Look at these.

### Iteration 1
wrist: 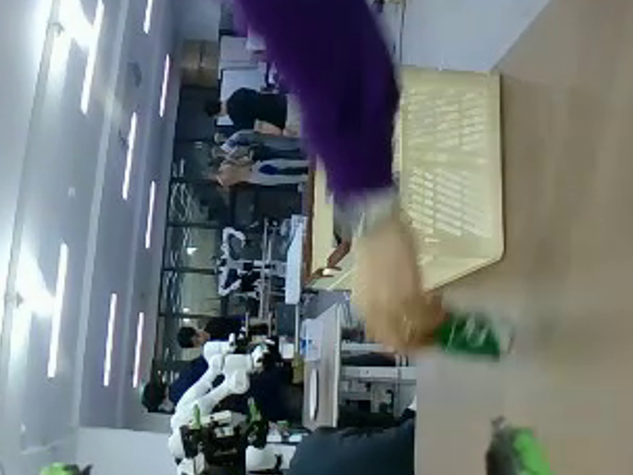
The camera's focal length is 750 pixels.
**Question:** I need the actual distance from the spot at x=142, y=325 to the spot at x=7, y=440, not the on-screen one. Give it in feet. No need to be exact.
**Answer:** 5 feet.

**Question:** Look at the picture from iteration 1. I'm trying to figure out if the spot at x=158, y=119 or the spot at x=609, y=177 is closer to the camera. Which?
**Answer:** The spot at x=609, y=177.


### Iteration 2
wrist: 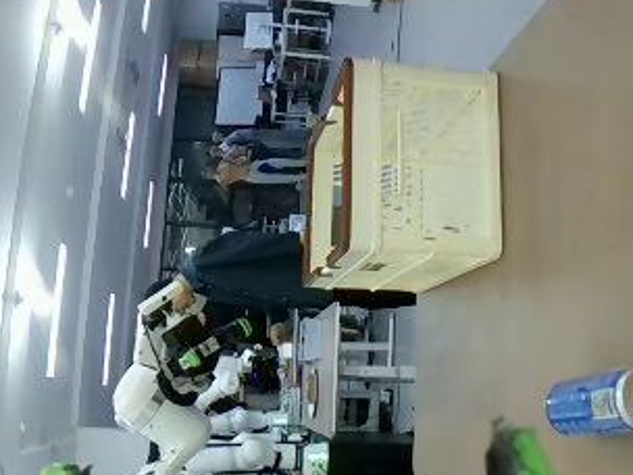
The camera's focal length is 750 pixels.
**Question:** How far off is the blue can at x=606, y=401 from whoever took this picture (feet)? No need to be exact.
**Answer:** 2 feet.

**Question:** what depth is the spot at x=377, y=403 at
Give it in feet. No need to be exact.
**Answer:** 11 feet.

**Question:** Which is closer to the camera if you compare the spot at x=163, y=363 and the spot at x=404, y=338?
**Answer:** The spot at x=163, y=363.

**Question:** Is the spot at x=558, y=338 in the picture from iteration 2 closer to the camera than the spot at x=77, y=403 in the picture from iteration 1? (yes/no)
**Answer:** Yes.

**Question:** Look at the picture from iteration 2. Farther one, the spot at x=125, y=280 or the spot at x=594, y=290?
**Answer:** The spot at x=125, y=280.


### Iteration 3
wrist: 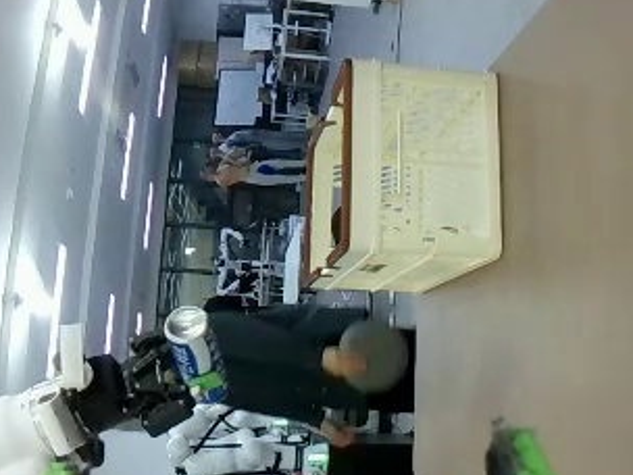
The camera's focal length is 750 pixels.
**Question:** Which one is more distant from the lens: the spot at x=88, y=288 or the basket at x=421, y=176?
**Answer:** The spot at x=88, y=288.

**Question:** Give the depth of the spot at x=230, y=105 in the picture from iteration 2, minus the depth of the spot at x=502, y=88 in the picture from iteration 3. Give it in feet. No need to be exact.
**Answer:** 13 feet.

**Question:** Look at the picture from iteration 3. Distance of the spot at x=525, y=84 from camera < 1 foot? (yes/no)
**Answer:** No.


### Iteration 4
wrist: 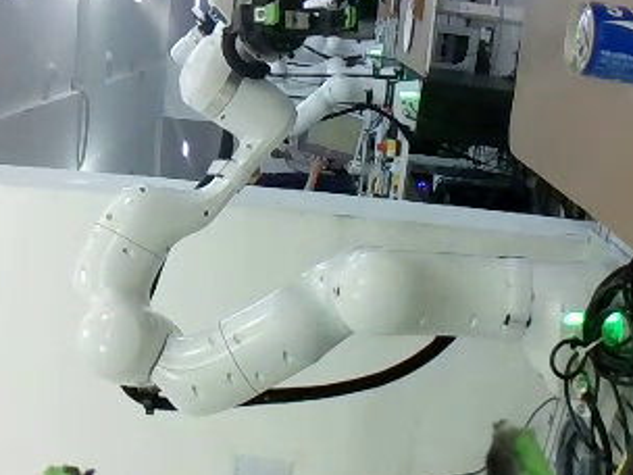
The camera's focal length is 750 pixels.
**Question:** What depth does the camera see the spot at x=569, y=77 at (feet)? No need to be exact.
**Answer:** 3 feet.

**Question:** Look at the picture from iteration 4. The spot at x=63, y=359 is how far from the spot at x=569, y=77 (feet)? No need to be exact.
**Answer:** 5 feet.

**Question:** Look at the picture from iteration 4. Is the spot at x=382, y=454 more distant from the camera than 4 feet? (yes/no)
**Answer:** Yes.

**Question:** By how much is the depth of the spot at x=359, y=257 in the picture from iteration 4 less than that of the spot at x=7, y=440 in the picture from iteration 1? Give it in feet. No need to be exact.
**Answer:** 9 feet.

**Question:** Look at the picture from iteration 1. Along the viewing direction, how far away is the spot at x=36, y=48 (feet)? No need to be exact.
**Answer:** 13 feet.

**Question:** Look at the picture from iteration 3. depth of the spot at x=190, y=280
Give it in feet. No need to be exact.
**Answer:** 17 feet.

